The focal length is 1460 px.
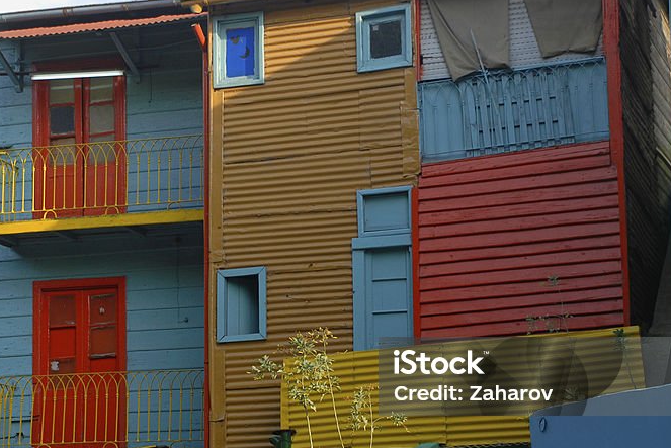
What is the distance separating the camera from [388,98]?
18650 millimetres

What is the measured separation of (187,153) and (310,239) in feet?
8.87

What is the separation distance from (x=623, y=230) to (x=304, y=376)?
4.12 m

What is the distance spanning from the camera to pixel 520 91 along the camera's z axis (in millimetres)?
18215

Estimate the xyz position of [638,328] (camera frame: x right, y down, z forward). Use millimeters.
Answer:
(3286, 1134, 15956)

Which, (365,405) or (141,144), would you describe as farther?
(141,144)

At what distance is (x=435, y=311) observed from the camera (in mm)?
17839

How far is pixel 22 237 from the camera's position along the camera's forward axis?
2023 centimetres

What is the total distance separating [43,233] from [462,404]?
22.0 feet

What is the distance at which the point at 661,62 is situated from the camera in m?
20.8

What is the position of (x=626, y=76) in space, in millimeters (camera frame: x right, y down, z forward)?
(3606, -1828, 18257)

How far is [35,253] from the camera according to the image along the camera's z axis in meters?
20.5

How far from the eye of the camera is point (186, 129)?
20425 millimetres

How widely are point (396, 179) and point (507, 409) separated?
11.2 ft

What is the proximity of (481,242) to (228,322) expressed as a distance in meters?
3.44

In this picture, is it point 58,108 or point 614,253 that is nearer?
point 614,253

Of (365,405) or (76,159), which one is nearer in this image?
(365,405)

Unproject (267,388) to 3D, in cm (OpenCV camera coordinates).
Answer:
(-85, 208, 1831)

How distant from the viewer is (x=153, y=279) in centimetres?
2015

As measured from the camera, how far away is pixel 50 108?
68.7 ft

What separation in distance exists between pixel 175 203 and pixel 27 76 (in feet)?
9.81
